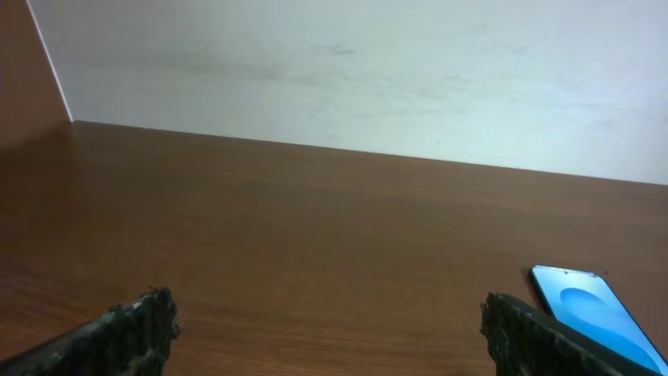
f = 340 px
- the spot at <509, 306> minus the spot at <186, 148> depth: -49.9 cm
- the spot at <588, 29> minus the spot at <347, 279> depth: 15.4 cm
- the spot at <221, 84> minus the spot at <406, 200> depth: 10.4 cm
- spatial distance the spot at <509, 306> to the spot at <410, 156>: 55.5 cm
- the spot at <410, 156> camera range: 62.8 cm
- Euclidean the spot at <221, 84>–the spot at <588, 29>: 58.8 cm
